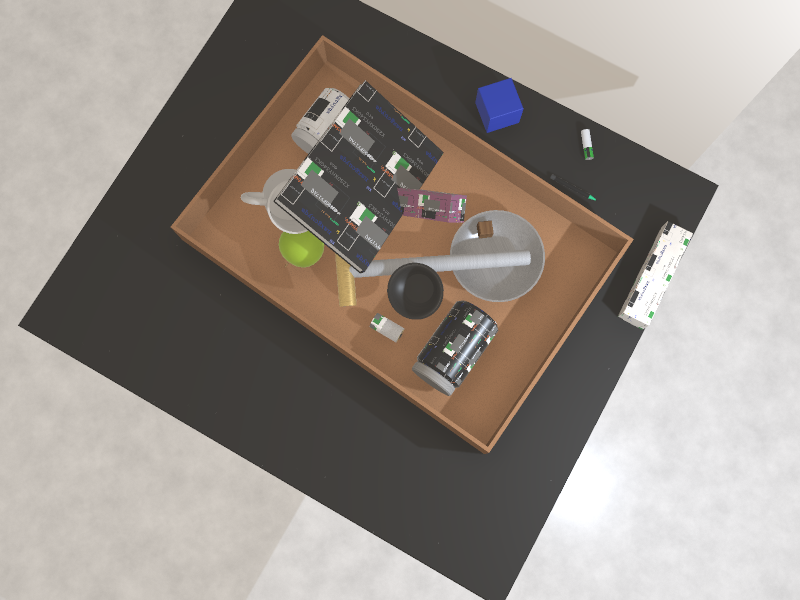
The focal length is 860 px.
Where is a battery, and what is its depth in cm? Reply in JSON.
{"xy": [587, 144], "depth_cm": 142.7}
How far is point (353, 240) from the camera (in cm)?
128.0
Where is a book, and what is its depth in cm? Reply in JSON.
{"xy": [359, 177], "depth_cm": 129.8}
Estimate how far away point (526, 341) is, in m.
1.371
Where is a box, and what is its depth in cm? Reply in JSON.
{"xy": [655, 275], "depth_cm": 135.6}
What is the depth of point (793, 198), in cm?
207.2
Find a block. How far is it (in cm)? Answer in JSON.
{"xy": [499, 105], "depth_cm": 139.5}
